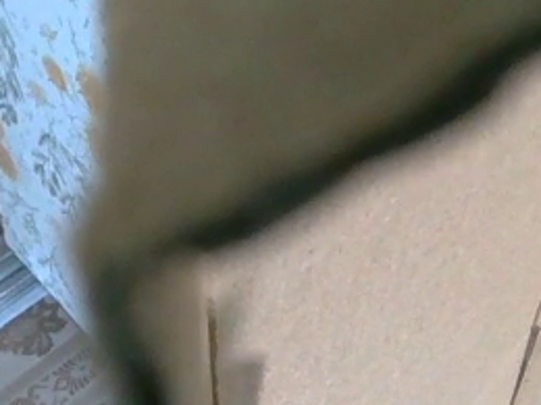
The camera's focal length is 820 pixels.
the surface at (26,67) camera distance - 18 inches
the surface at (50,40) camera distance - 17 inches
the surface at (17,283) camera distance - 30 inches
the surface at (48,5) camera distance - 16 inches
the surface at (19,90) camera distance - 20 inches
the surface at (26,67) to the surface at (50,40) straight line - 2 inches
